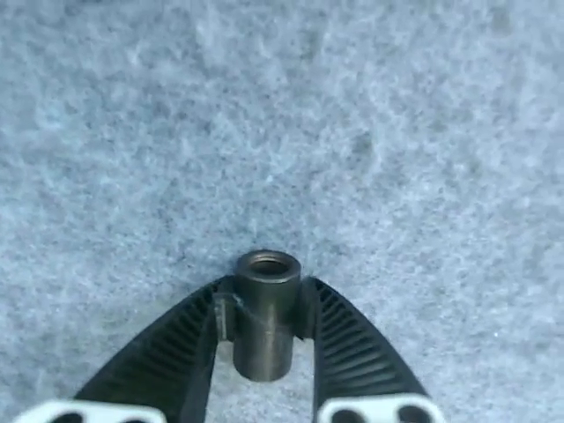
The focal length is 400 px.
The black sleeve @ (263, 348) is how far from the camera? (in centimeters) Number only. 11.6
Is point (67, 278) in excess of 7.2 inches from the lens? no
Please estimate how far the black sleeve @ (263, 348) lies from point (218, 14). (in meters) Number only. 0.094
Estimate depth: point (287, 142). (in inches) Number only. 4.8
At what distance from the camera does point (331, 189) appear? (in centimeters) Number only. 12.7
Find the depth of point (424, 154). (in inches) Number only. 4.8
